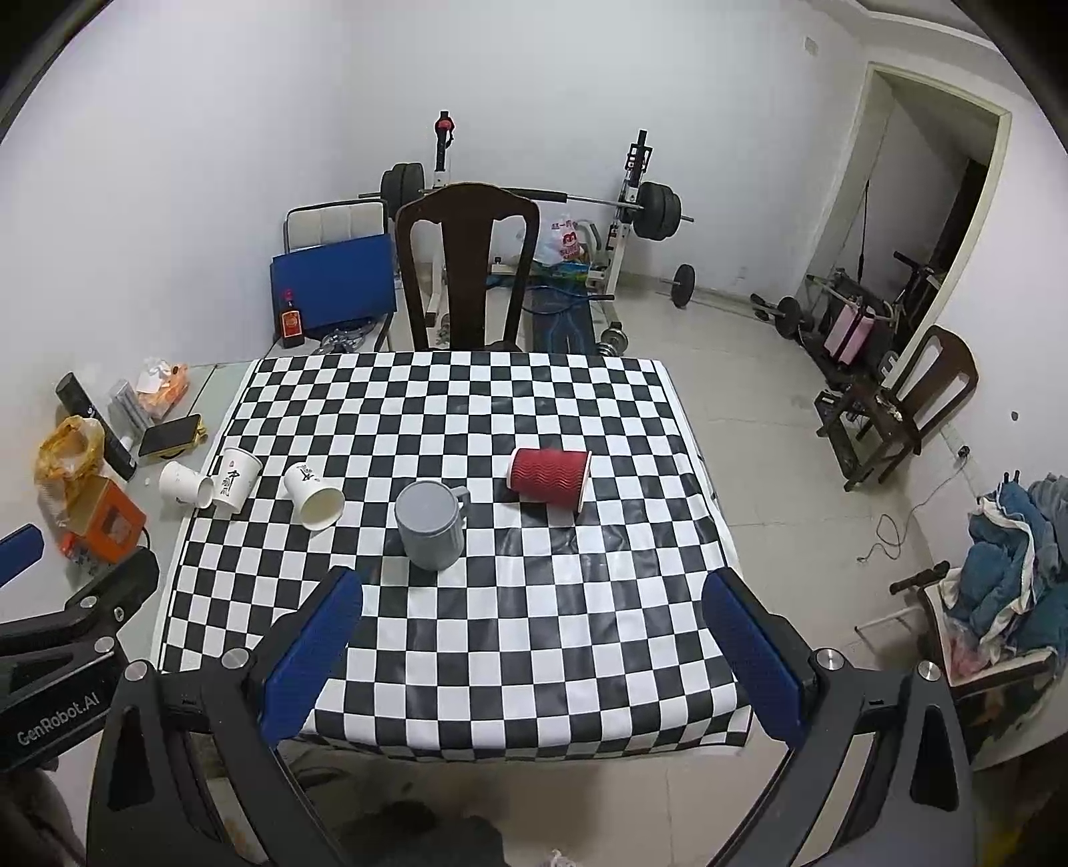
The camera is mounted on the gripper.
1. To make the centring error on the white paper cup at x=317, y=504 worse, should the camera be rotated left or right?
Right
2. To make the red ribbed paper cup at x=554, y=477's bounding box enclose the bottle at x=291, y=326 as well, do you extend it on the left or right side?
Left
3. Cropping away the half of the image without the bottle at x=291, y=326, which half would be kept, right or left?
Left
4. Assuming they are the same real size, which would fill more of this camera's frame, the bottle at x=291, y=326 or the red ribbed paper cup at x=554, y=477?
The red ribbed paper cup
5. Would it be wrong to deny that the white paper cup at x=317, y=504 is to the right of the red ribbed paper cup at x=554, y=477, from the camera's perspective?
No
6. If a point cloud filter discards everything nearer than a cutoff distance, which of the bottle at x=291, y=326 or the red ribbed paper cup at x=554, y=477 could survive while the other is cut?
The bottle
